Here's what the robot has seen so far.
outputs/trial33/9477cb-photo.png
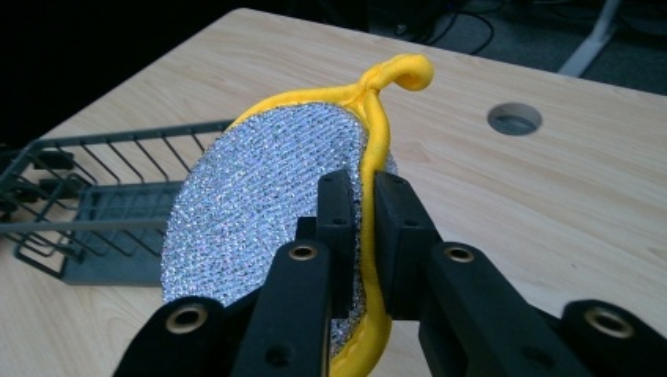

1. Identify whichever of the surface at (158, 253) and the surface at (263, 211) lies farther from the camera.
The surface at (158, 253).
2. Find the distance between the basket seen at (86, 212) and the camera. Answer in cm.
32.5 centimetres.
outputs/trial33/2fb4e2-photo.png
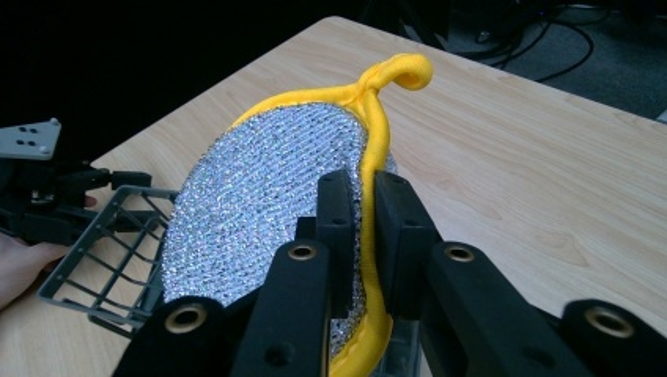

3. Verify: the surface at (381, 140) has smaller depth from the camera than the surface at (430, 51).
Yes.
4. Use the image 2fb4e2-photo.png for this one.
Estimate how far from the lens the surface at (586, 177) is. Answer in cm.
29.7 centimetres.
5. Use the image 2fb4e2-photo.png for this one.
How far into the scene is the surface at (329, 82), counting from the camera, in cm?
46.8 centimetres.
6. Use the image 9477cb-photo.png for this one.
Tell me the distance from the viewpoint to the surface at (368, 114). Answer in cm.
13.1 centimetres.
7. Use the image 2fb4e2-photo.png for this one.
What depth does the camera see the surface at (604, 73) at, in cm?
126.7 centimetres.
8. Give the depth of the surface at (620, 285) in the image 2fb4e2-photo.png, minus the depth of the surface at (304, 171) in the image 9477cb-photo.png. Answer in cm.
11.8 centimetres.
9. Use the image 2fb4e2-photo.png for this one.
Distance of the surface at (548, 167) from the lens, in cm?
31.2 centimetres.
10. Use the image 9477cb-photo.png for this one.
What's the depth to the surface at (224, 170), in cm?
13.7 centimetres.
